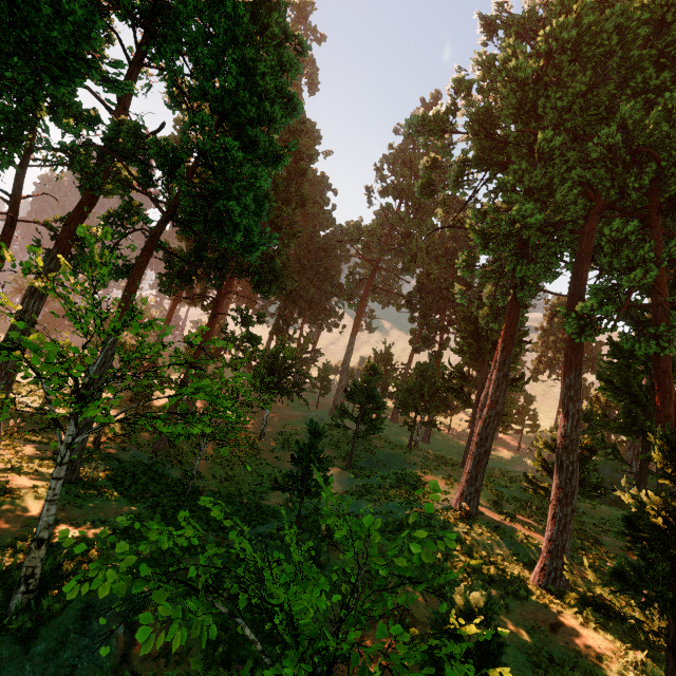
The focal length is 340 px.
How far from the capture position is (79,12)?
11.4 meters

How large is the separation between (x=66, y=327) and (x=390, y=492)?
66.8 m

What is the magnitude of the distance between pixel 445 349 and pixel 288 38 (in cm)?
3300

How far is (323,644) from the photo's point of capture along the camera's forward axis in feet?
8.63

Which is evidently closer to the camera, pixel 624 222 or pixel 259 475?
pixel 624 222

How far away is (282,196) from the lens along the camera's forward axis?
3081 centimetres

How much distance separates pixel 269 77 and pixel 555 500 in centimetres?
2032

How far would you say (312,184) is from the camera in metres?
53.5

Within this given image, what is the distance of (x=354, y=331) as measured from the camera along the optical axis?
4362 cm

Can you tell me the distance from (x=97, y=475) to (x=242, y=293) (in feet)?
165

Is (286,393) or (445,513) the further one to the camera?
(286,393)

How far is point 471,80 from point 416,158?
27.2 meters

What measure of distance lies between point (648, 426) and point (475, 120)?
16.0 m

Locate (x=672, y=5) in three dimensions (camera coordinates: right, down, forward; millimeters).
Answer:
(11938, -11863, 12070)

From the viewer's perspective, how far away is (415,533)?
308cm

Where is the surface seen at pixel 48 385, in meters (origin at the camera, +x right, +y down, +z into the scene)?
(-7.34, 1.19, 8.55)

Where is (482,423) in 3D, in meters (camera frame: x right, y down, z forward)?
(6.63, 3.91, 15.55)

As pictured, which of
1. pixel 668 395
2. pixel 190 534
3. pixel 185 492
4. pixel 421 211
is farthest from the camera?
pixel 421 211

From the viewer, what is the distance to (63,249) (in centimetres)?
1631

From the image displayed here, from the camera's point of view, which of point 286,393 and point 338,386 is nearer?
point 286,393

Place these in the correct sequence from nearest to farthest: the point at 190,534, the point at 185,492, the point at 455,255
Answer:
the point at 190,534
the point at 185,492
the point at 455,255

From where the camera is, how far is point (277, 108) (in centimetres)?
1460

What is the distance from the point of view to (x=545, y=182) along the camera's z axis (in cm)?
1296
